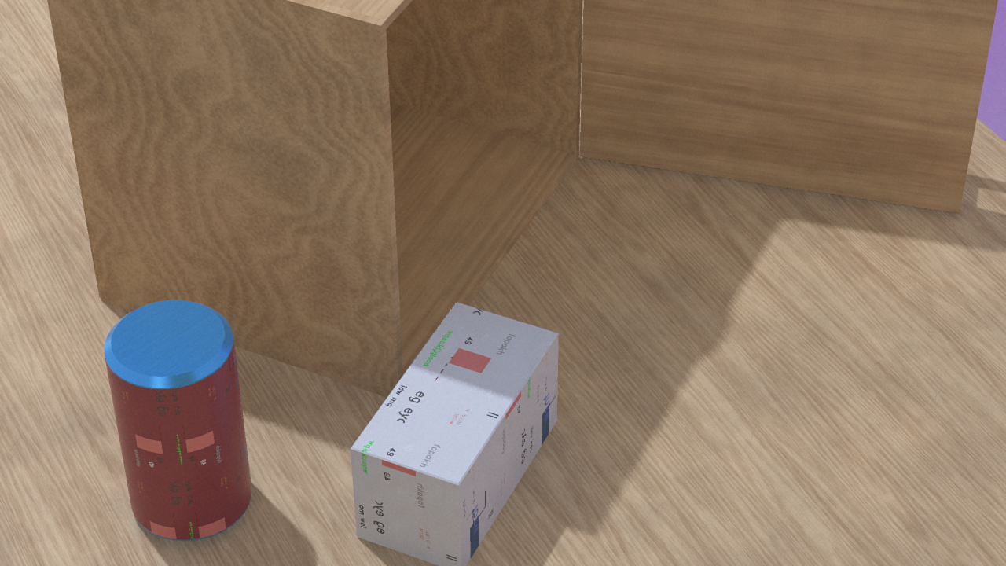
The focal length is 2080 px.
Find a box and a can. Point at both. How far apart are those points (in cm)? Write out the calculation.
Box: at (455, 436), depth ≈ 108.6 cm
Can: at (179, 418), depth ≈ 106.0 cm
Difference across the image ≈ 14.0 cm
Depth difference = 108.6 - 106.0 = 2.6 cm
Distance = sqrt(difference across the image^2 + depth difference^2) = sqrt(14.0^2 + 2.6^2) = 14.2 cm
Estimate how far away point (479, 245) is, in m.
1.302
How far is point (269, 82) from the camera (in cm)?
109.3
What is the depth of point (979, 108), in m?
2.738
